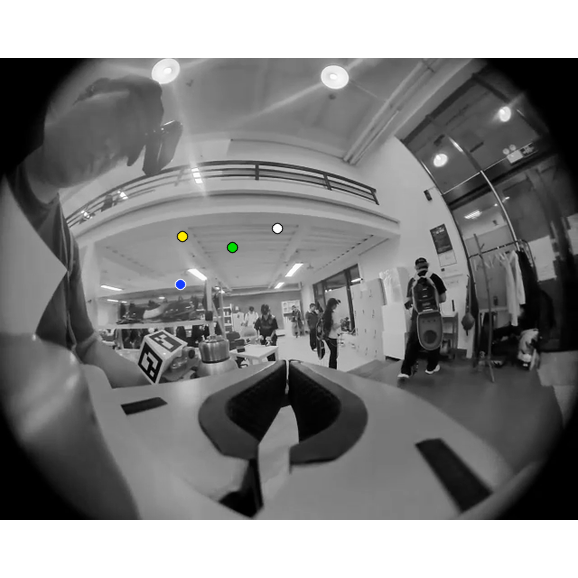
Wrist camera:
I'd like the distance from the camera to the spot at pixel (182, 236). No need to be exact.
6 feet
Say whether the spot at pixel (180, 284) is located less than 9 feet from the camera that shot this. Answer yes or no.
yes
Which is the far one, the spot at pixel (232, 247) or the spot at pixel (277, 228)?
the spot at pixel (232, 247)
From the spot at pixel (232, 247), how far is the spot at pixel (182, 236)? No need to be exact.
4 feet
